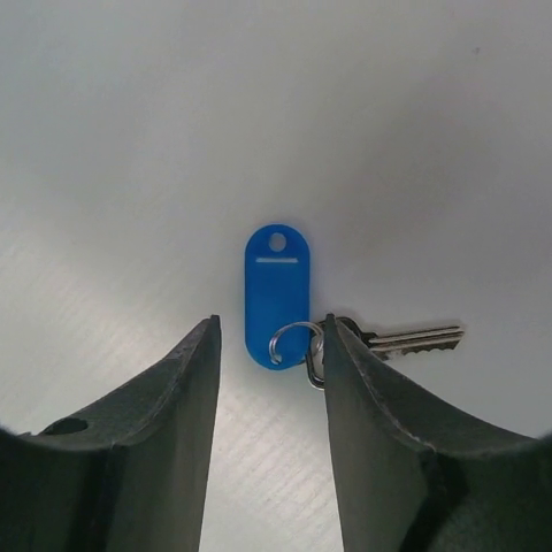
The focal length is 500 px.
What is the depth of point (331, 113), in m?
0.164
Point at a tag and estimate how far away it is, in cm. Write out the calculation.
Location: (276, 252)
Endpoints: (277, 224), (277, 369)
Span in pixels = 369 − 224 = 145 px
Real span ≈ 5.0 cm
Depth = focal length × real span / span in pixels = 500 × 5.0 / 145 = 17.2 cm
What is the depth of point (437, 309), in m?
0.167
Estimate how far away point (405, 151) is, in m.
0.163
